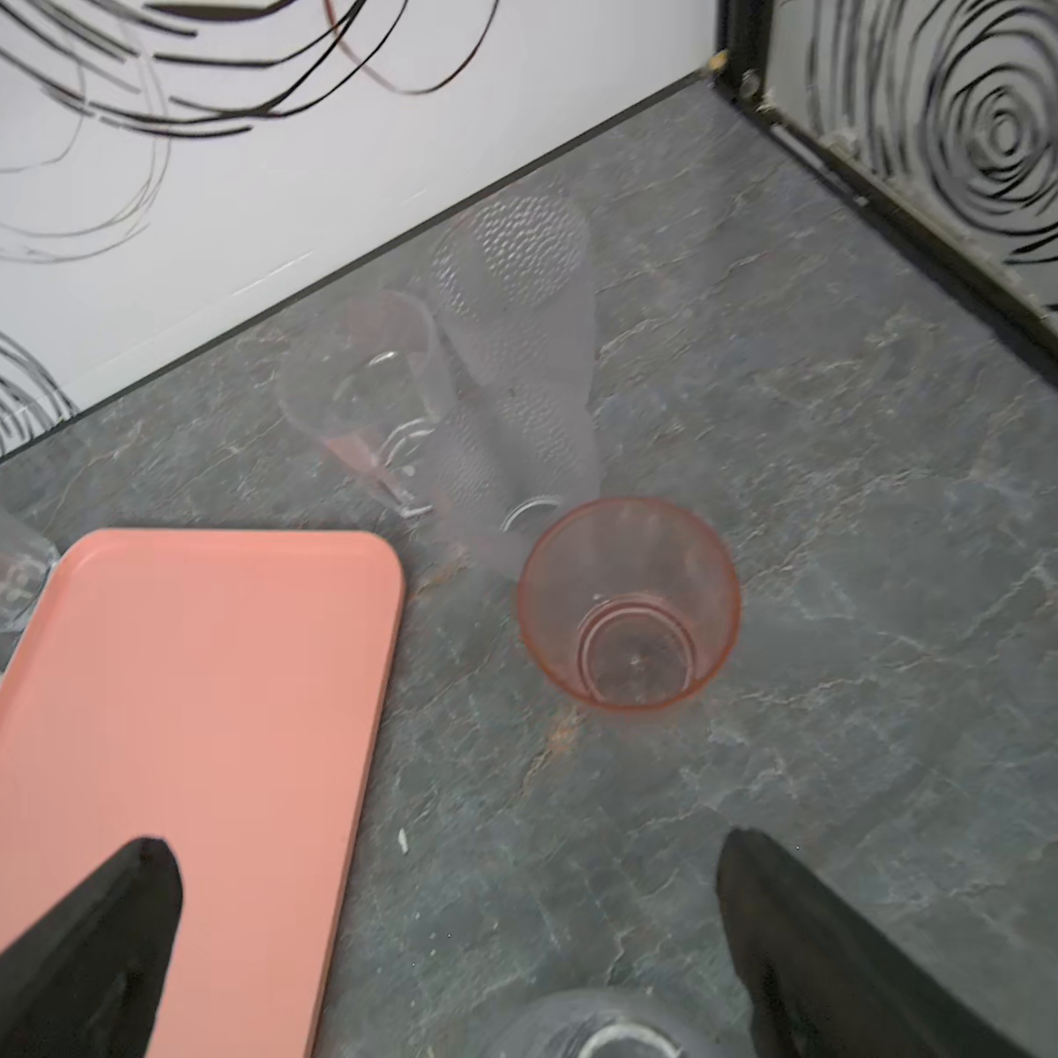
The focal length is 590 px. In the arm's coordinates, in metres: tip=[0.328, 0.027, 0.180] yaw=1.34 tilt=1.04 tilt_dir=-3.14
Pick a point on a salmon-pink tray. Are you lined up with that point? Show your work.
Salmon-pink tray: pixel (185, 711)
Spot straight below the gripper: (602, 879)
Gap right in the picture ≈ -0.221 m
Gap up in the picture ≈ 0.082 m
Picture right, in the arm's axes = (cos(yaw), sin(yaw)) = (cos(1.34), sin(1.34)) = (0.229, 0.973)
Picture up, in the arm's axes = (-sin(yaw), cos(yaw)) = (-0.973, 0.229)
Move = gap right × picture right + gap up × picture up = -0.221 × (0.229, 0.973) + 0.082 × (-0.973, 0.229) = (-0.130, -0.196) m
Goal = tip + move = (0.328, 0.027) + (-0.130, -0.196) = (0.198, -0.169) m
Length of the move = √((-0.130)² + (-0.196)²) = 0.235 m
Lined up (within 0.02 m)? 0.235 ≥ 0.02, so no
